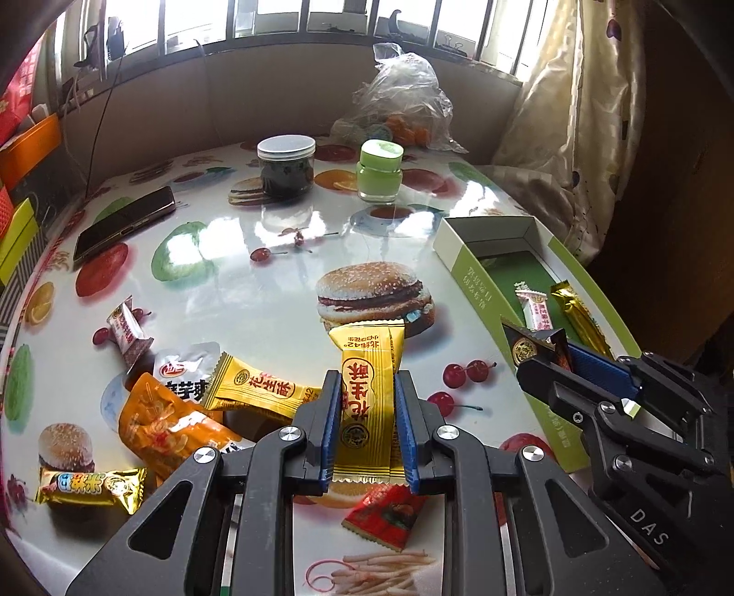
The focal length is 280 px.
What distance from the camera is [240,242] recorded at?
0.825ft

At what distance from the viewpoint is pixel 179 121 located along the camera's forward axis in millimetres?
363

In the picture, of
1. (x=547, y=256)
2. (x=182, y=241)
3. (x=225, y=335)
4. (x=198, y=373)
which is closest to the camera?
(x=198, y=373)

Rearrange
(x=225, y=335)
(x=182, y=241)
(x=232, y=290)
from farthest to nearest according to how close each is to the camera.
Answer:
(x=182, y=241) > (x=232, y=290) > (x=225, y=335)

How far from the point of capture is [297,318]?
0.21 metres

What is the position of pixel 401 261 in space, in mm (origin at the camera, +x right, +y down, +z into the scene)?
(34, -44, 258)

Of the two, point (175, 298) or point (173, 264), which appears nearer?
point (175, 298)

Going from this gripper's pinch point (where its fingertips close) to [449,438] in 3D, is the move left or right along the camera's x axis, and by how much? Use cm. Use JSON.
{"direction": "right", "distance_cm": 2.6}

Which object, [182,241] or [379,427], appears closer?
[379,427]

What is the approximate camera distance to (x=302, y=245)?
25.7 cm

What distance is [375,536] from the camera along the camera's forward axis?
0.12m

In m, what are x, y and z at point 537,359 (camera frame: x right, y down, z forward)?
(0.077, 0.023, 0.108)

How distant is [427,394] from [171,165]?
0.53 metres

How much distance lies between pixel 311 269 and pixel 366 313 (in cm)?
6.4

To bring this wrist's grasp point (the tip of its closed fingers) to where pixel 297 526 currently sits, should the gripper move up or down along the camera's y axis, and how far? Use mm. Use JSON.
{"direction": "down", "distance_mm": 87}

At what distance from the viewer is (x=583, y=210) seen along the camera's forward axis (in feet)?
1.62

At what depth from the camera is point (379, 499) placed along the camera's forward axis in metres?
0.13

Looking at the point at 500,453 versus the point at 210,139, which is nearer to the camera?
the point at 500,453

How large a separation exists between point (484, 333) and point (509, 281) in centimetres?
7.8

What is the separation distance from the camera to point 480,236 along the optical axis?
274 mm

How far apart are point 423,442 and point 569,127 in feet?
2.55

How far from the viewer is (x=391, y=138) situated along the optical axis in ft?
1.44

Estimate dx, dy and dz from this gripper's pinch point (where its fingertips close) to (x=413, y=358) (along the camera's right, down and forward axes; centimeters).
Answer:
(3.5, 0.1, 6.6)

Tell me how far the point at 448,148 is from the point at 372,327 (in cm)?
44.0

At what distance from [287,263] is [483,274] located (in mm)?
165

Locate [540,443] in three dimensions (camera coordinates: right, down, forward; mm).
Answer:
(130, 100, 161)

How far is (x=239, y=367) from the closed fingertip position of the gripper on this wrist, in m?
0.08
